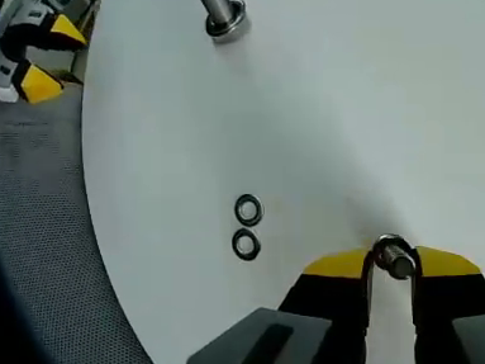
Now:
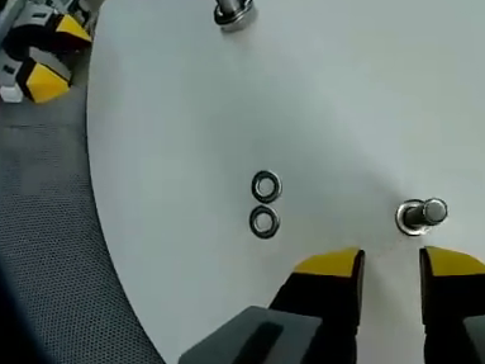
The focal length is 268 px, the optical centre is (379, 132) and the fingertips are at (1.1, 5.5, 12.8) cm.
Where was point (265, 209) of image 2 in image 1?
[247, 232]
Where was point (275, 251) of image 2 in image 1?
[259, 269]
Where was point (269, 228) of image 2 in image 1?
[251, 251]
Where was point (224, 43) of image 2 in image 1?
[216, 54]
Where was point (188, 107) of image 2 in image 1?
[178, 117]
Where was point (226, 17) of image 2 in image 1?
[218, 27]
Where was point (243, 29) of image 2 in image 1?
[236, 41]
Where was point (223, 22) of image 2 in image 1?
[215, 33]
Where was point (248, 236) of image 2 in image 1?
[232, 255]
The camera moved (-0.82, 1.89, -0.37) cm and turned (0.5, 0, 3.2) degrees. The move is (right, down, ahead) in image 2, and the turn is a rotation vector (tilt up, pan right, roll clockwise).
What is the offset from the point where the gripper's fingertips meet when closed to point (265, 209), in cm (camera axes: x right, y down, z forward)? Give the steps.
In image 1: (247, 232)
Lens distortion: too large to triangulate
Depth by eye ≈ 14.1 cm
Right of the camera ≈ -6.6 cm
Down from the camera ≈ 4.4 cm
From the fingertips = (right, down, depth) - fingertips = (-6.6, 4.4, 14.1) - (1.1, 5.5, 12.8) = (-7.7, -1.1, 1.3) cm
Between the fingers? no
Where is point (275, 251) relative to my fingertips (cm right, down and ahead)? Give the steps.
In image 1: (259, 269)
Lens distortion: too large to triangulate
Depth by eye ≈ 13.3 cm
Right of the camera ≈ -5.9 cm
Down from the camera ≈ 6.8 cm
From the fingertips = (right, down, depth) - fingertips = (-5.9, 6.8, 13.3) - (1.1, 5.5, 12.8) = (-7.0, 1.3, 0.5) cm
Between the fingers? no
